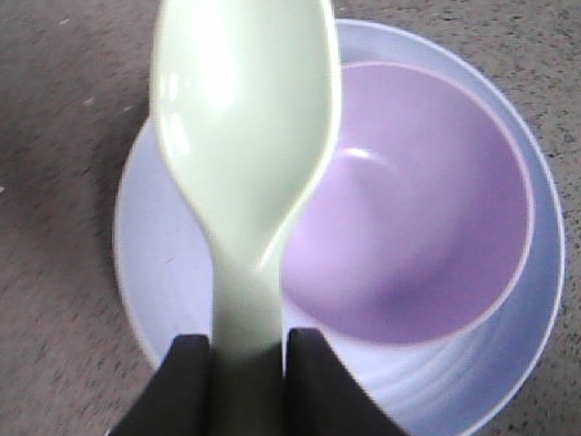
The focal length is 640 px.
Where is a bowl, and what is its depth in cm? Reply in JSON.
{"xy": [408, 248], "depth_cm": 33.2}
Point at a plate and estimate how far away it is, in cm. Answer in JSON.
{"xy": [442, 390], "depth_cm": 31.0}
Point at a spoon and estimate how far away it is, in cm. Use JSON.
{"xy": [246, 81], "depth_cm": 13.7}
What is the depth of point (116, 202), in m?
0.313
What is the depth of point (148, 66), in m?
0.359
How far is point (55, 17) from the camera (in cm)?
36.4
